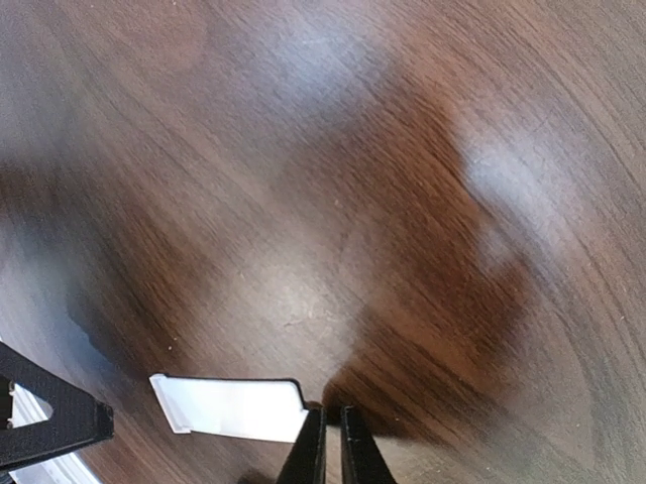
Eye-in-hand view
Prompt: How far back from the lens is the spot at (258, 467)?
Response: The spot at (258, 467) sits about 10.9 centimetres away.

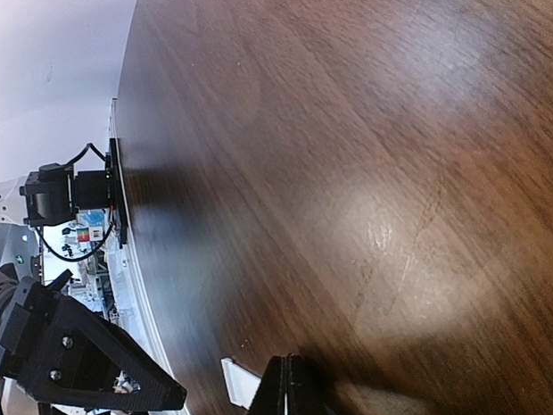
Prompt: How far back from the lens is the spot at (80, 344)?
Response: The spot at (80, 344) sits about 13.4 centimetres away.

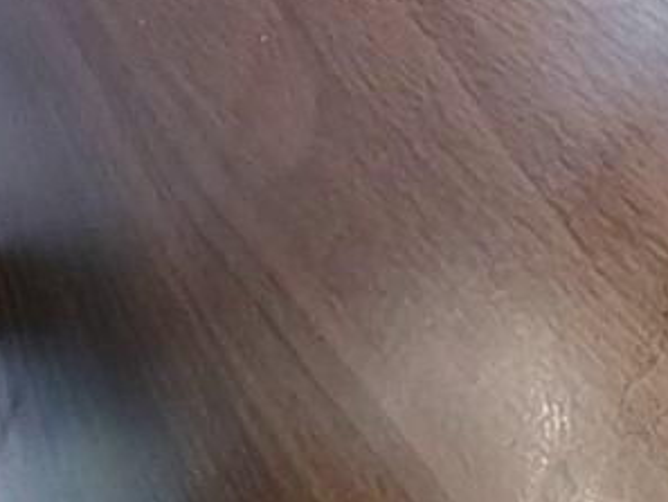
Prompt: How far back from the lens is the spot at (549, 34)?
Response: The spot at (549, 34) sits about 9.4 centimetres away.

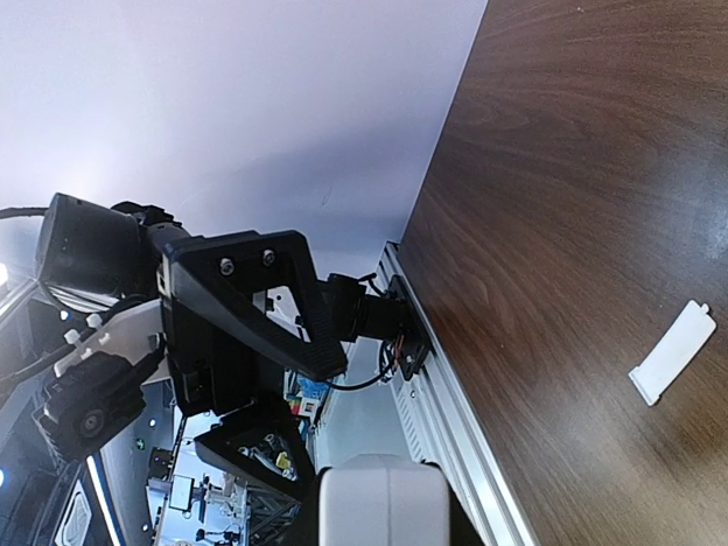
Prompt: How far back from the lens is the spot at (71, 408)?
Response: The spot at (71, 408) sits about 12.5 centimetres away.

